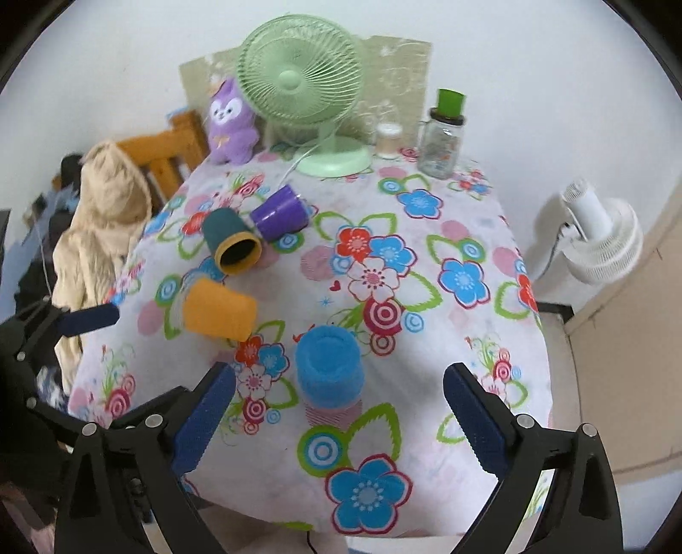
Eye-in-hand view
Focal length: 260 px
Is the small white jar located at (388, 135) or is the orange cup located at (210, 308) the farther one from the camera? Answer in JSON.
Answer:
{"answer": "small white jar"}
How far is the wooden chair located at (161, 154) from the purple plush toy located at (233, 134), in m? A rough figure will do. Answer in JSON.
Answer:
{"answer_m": 0.31}
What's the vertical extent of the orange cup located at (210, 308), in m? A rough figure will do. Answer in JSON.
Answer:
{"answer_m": 0.07}
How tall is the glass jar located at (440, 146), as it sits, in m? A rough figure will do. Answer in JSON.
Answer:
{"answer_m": 0.13}
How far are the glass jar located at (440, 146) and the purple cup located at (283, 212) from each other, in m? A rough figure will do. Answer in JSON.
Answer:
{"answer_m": 0.33}
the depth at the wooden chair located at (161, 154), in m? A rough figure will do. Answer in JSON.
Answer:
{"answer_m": 0.57}
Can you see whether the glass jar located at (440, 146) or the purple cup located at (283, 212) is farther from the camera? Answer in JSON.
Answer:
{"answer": "glass jar"}
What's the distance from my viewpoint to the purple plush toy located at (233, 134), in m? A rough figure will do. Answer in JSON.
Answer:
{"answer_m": 0.48}
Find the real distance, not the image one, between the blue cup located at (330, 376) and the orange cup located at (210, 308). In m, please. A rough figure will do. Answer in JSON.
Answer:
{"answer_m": 0.15}
